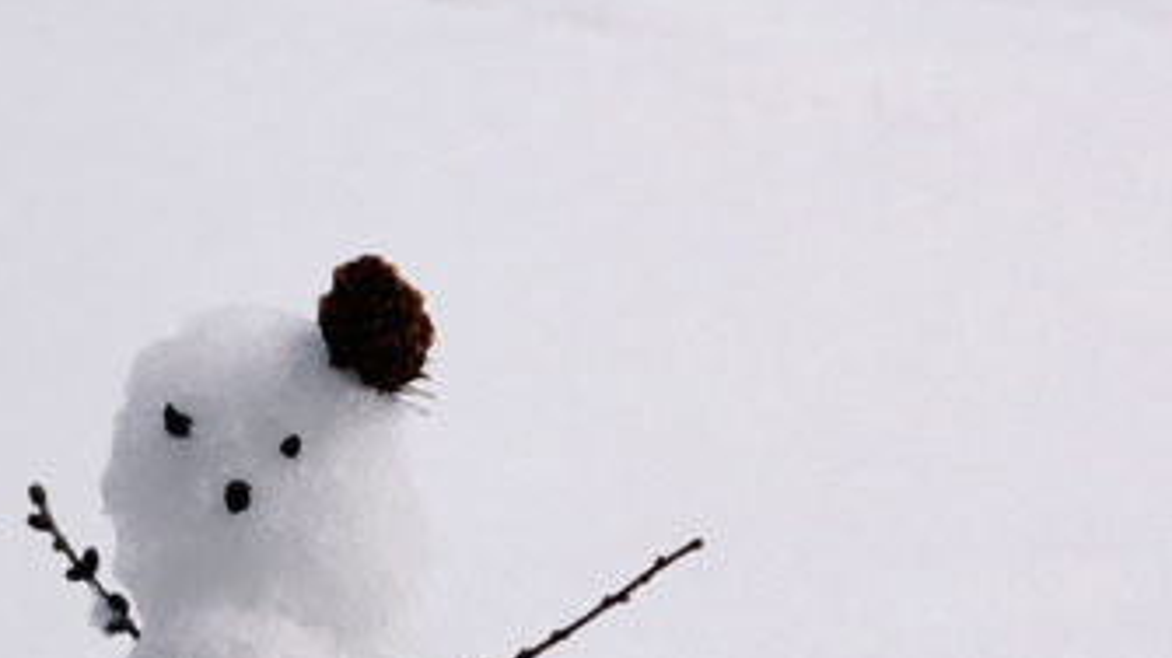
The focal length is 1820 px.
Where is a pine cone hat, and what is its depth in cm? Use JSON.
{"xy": [376, 327], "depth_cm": 34.3}
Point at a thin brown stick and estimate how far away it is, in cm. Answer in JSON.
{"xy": [551, 638], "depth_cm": 35.9}
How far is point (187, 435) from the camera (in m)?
0.35
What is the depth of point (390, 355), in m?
0.35
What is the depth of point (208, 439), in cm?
35.0
